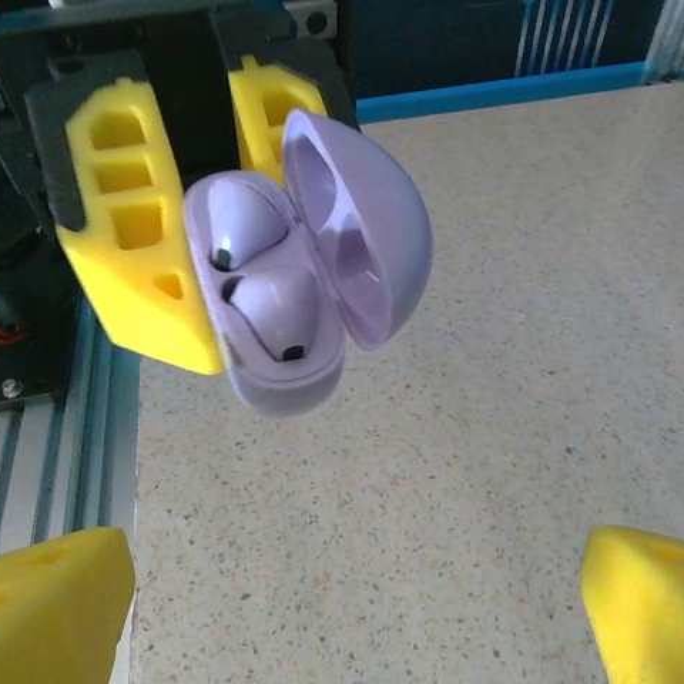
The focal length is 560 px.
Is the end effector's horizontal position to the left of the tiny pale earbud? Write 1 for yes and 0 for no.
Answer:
0
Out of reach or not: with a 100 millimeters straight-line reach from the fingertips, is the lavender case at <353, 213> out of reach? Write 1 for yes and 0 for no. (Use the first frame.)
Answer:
0
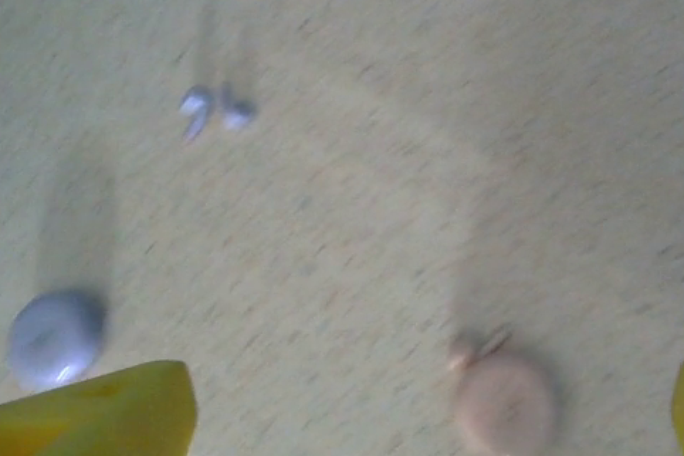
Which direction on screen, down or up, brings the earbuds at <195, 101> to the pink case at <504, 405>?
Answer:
down
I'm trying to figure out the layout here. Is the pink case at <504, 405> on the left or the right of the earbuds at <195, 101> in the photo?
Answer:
right
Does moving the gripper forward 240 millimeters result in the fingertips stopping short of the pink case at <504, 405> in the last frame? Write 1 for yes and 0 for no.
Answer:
0
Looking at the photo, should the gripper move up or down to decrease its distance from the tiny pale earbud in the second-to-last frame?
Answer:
up
